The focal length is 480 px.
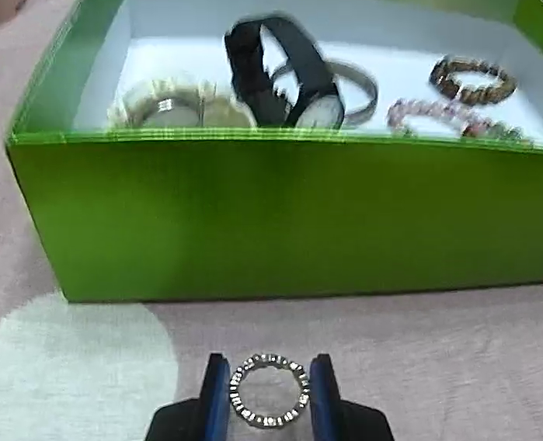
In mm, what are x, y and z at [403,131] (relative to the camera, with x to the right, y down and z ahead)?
(70, -48, 245)

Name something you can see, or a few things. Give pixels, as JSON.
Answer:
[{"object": "beaded ring", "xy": [269, 393]}]

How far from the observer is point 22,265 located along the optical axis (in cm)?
16.8

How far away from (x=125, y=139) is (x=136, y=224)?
3.1cm

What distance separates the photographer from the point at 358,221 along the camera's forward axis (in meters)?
0.142

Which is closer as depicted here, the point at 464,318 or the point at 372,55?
the point at 464,318

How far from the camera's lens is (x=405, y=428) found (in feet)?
0.460

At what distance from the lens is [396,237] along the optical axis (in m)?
0.150

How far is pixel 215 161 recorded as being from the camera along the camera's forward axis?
119 millimetres

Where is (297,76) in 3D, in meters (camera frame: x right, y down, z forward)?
(0.011, -0.061, 0.196)

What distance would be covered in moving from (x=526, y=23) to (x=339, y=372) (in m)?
0.282

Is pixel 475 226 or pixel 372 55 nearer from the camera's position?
pixel 475 226

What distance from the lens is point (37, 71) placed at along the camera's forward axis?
0.130 m

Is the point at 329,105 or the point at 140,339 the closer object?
the point at 140,339

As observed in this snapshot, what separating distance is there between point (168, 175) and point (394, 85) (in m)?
0.204

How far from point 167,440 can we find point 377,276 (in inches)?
4.05

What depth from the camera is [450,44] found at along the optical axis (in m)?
0.314

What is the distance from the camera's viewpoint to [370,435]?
0.281 ft
